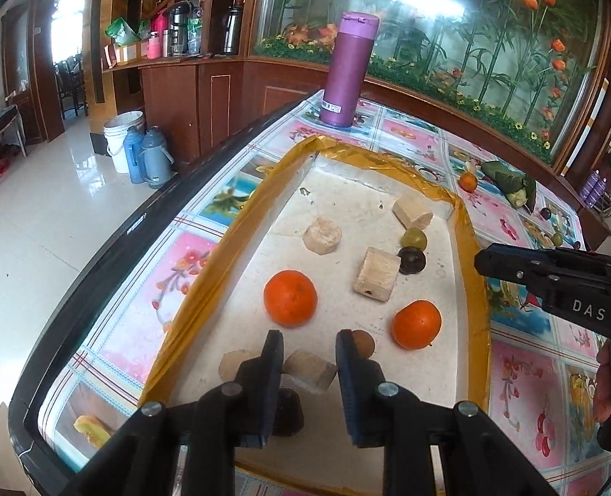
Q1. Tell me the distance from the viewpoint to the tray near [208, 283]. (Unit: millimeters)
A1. 143 mm.

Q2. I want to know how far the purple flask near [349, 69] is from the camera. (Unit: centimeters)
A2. 36.6 cm.

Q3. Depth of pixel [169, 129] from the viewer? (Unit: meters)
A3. 1.320 m.

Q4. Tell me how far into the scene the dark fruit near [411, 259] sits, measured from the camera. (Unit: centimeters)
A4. 21.3 cm.

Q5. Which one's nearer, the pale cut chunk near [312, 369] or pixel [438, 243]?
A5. The pale cut chunk near [312, 369].

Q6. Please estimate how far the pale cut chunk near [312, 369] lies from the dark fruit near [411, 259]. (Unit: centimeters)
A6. 14.0 cm.

